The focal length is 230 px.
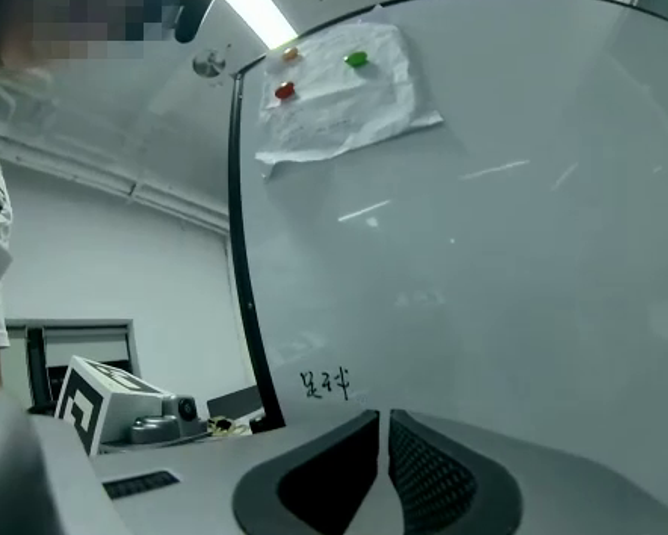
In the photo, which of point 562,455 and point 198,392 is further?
point 198,392

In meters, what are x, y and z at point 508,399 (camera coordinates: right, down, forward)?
(0.129, 0.099, 0.122)

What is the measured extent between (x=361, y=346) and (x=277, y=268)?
0.114m

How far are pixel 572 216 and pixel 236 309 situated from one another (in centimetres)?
288.9

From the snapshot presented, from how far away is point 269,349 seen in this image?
0.719 feet

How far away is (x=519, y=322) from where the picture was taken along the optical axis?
0.131 m

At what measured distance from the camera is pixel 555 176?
0.136 m

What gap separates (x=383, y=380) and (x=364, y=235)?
4.89 inches

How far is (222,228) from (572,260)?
9.841 ft

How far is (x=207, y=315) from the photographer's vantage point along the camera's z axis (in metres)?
2.295

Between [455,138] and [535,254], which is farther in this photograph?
[455,138]

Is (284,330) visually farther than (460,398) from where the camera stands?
Yes

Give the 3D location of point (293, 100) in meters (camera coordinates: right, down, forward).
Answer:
(-0.060, -0.220, 0.279)

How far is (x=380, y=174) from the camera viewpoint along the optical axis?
0.204 metres

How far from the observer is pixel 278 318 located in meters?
0.221

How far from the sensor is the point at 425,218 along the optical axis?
0.178 meters

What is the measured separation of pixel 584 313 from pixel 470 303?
0.096 m

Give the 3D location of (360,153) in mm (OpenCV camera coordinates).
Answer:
(23, -113, 217)

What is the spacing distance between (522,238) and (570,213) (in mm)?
53

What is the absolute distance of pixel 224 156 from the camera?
262.0cm

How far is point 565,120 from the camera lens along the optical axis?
13.6cm
